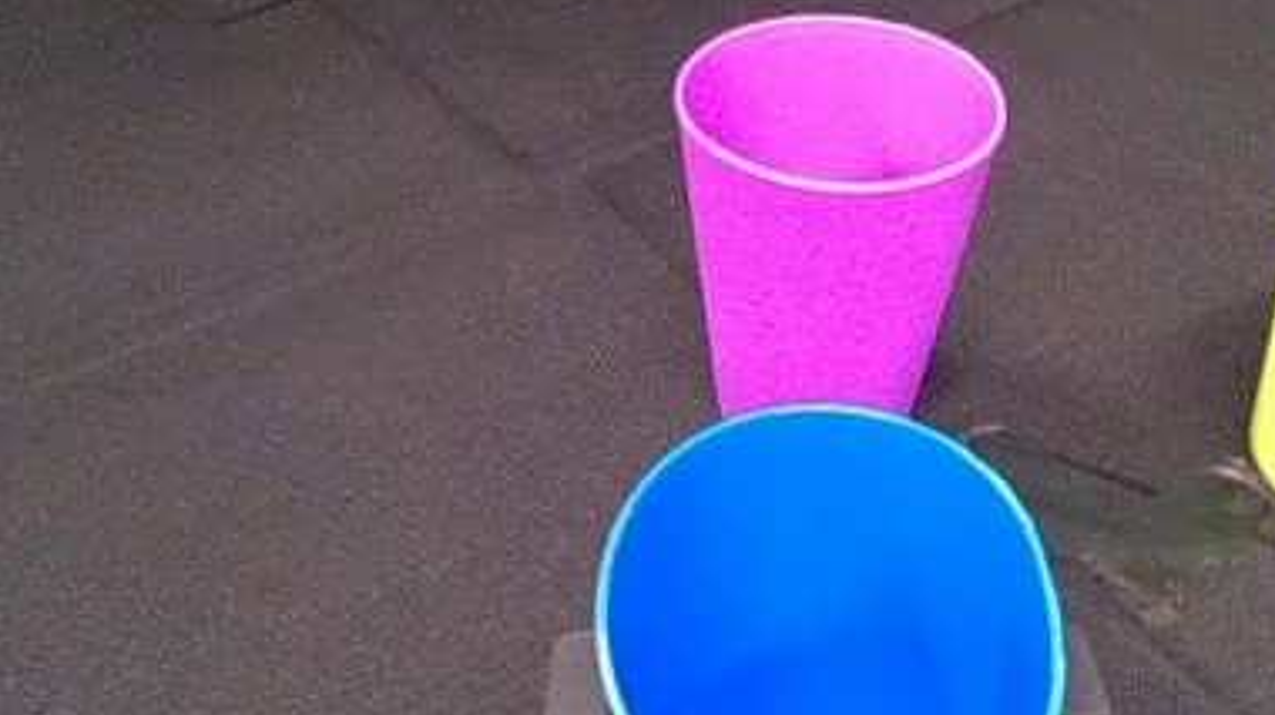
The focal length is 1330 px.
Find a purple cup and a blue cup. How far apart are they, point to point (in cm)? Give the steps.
Purple cup: at (840, 240), depth ≈ 23.8 cm
Blue cup: at (827, 676), depth ≈ 19.3 cm
Difference across the image ≈ 6.5 cm
Depth difference = 23.8 - 19.3 = 4.5 cm
Distance = sqrt(difference across the image^2 + depth difference^2) = sqrt(6.5^2 + 4.5^2) = 7.9 cm
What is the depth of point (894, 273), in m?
0.246
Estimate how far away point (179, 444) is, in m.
0.290
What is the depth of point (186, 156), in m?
0.377
